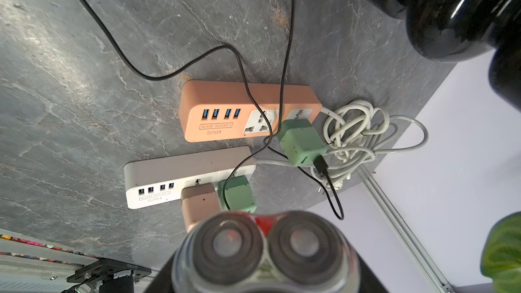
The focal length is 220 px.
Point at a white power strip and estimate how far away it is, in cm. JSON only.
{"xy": [156, 179], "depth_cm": 25.1}
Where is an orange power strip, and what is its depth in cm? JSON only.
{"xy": [219, 114], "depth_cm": 20.8}
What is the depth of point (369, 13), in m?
0.23
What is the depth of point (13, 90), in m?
0.15
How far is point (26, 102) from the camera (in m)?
0.16
